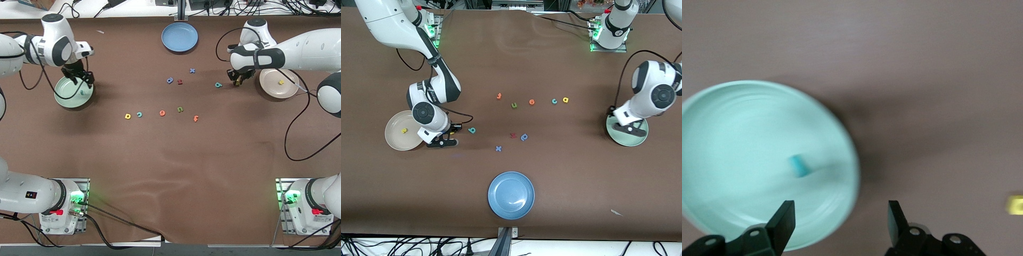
Q: Which one's nearer to the gripper jaws — the small teal letter seen at (799, 166) or the green plate seen at (729, 117)?
A: The small teal letter.
